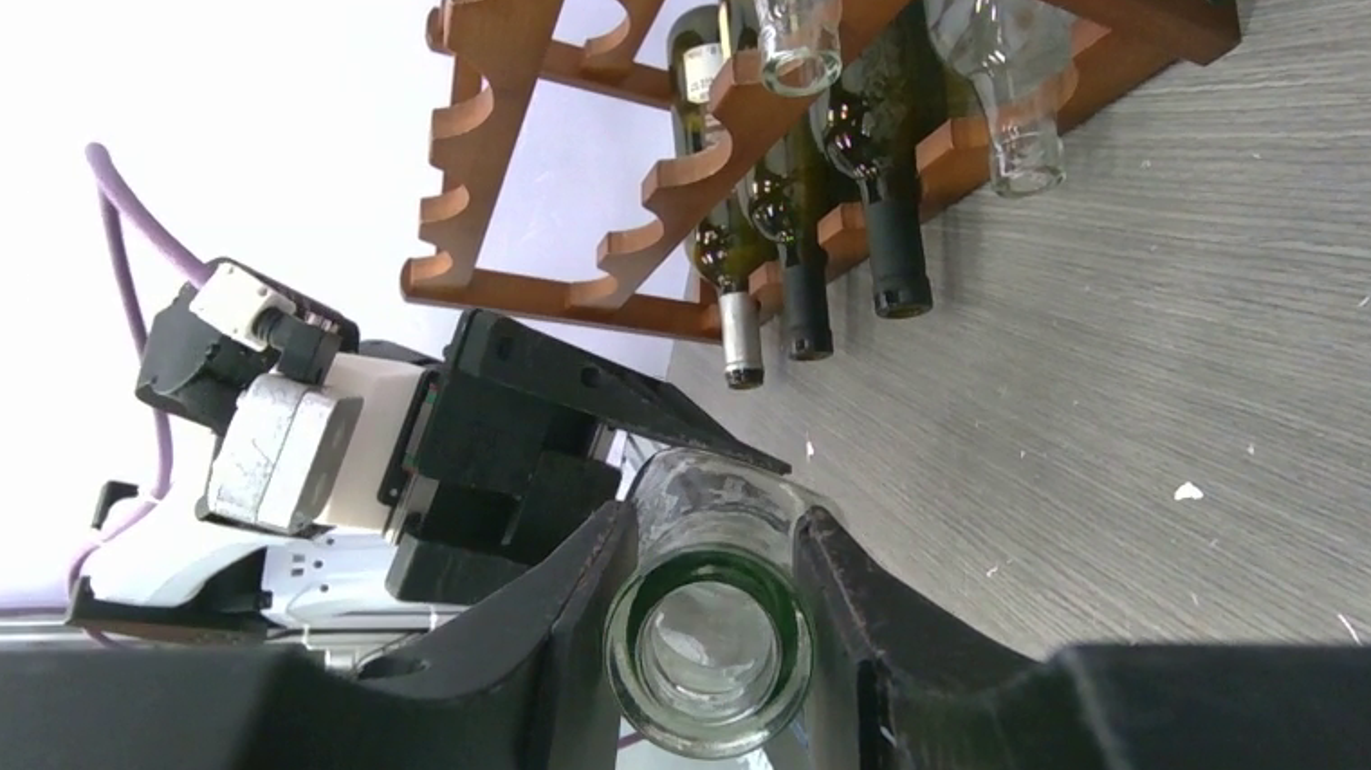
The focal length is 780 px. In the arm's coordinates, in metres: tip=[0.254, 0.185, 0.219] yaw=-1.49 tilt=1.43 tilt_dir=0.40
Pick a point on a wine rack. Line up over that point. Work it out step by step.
Wine rack: at (1153, 20)
Where the gripper would land: (1344, 578)
Offset right in the image ~ 0.011 m (as if seen from straight overhead; perspective puts the point's pixel left of the landing spot)
Offset up in the image ~ 0.186 m
Image right, in the arm's axes = (cos(yaw), sin(yaw)) = (cos(-1.49), sin(-1.49)) = (0.081, -0.997)
Image up, in the arm's axes = (-sin(yaw), cos(yaw)) = (0.997, 0.081)
Move = offset right * image right + offset up * image up = 0.011 * (0.081, -0.997) + 0.186 * (0.997, 0.081) = (0.186, 0.004) m
Target = tip + move = (0.254, 0.185) + (0.186, 0.004) = (0.440, 0.189) m
Distance to move = sqrt(0.186**2 + 0.004**2) = 0.186 m
Lined up to begin with (within 0.02 m)? 0.186 >= 0.02, so no
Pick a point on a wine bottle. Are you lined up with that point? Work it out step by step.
Wine bottle: at (785, 192)
Where the gripper would land: (1344, 578)
Offset right in the image ~ -0.223 m
Offset up in the image ~ 0.267 m
Image right, in the arm's axes = (cos(yaw), sin(yaw)) = (cos(-1.49), sin(-1.49)) = (0.081, -0.997)
Image up, in the arm's axes = (-sin(yaw), cos(yaw)) = (0.997, 0.081)
Move = offset right * image right + offset up * image up = -0.223 * (0.081, -0.997) + 0.267 * (0.997, 0.081) = (0.248, 0.244) m
Target = tip + move = (0.254, 0.185) + (0.248, 0.244) = (0.502, 0.429) m
Distance to move = sqrt(0.248**2 + 0.244**2) = 0.348 m
Lined up (within 0.02 m)? 0.348 >= 0.02, so no
